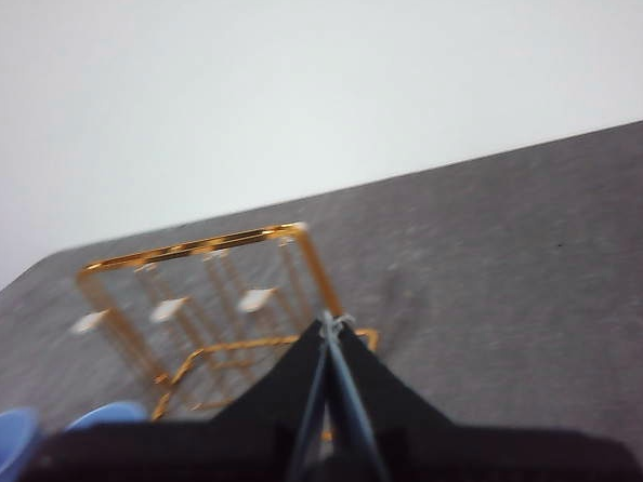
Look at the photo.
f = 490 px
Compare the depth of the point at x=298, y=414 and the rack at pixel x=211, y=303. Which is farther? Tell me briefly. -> The more distant is the rack at pixel x=211, y=303.
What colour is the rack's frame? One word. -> Gold
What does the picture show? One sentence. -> A dark gripper points toward a gold wire rack with white-tipped prongs on a grey surface, with blue rounded objects at the lower left and a pale background behind.
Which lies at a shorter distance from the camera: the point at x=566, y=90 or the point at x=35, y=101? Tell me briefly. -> The point at x=566, y=90 is closer to the camera.
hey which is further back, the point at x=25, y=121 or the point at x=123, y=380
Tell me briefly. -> The point at x=25, y=121 lies farther out.
